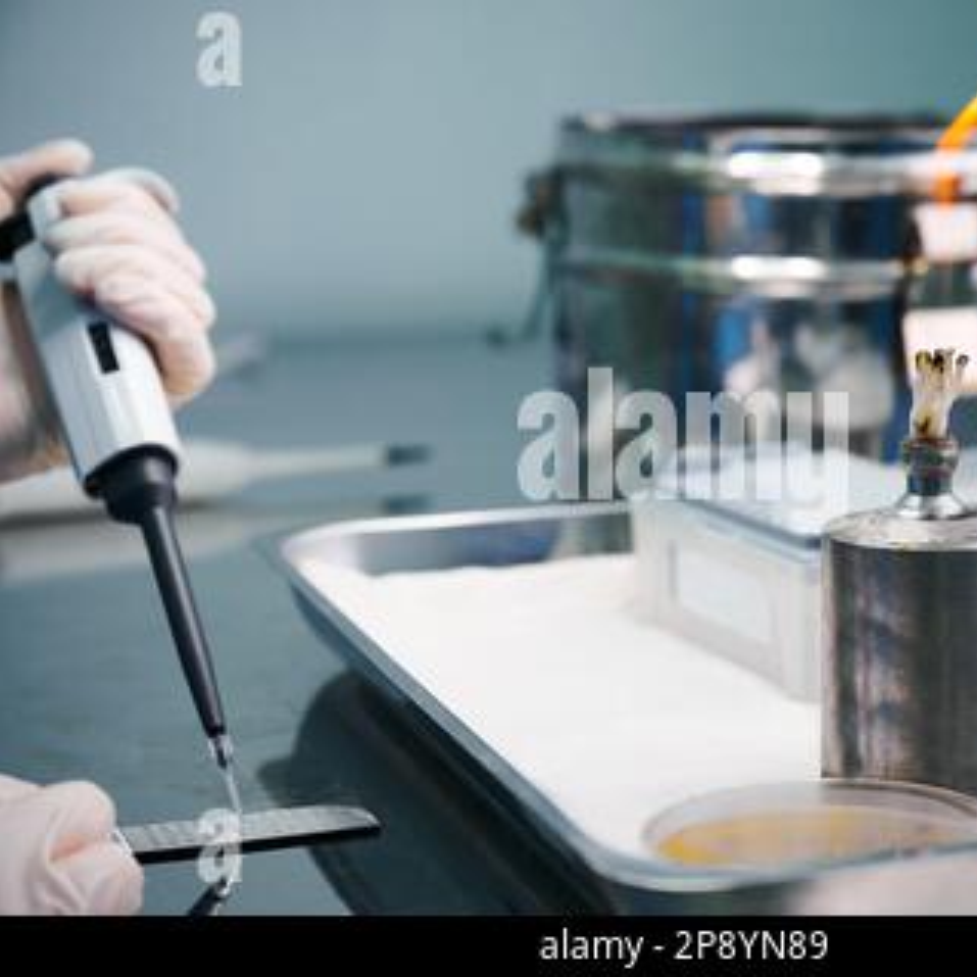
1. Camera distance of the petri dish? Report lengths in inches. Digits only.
33.6
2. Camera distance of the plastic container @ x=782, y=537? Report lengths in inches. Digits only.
39.7
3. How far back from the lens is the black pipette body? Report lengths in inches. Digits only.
37.6
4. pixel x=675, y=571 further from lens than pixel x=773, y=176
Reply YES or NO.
NO
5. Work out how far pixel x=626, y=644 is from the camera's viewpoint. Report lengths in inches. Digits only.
42.6
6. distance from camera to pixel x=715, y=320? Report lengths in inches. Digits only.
55.0
